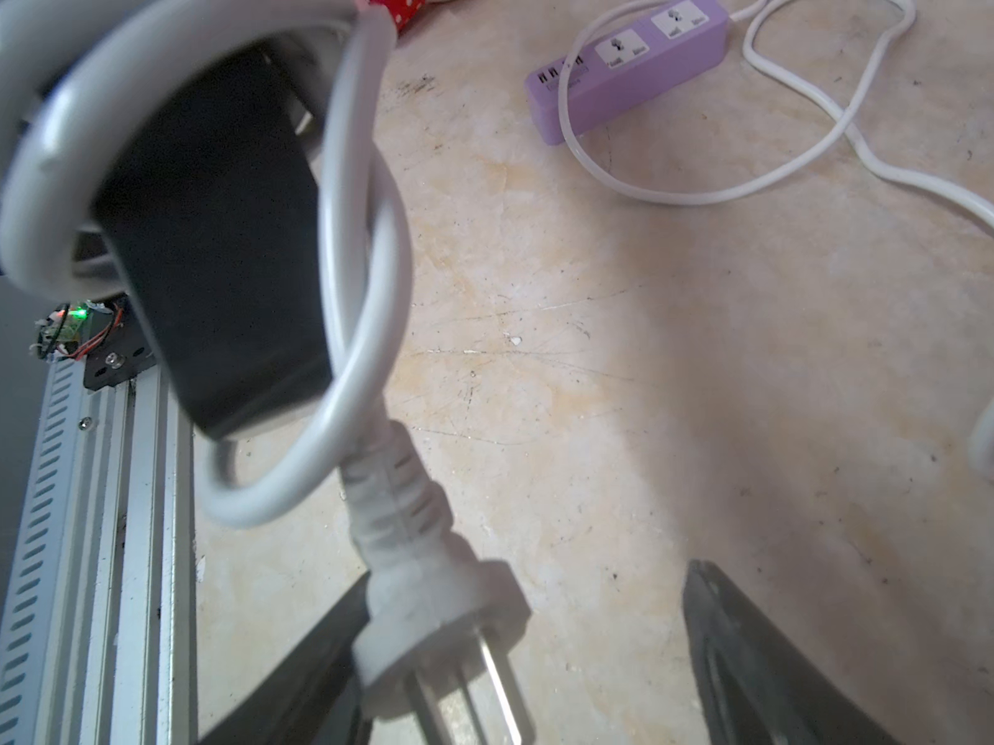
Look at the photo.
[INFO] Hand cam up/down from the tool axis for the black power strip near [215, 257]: up
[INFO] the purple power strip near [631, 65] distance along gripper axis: 32.4 centimetres
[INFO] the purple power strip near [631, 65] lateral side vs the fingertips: right
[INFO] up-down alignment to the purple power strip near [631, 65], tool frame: 13.8 centimetres up
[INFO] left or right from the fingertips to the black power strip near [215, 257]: left
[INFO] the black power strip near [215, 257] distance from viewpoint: 6.8 centimetres
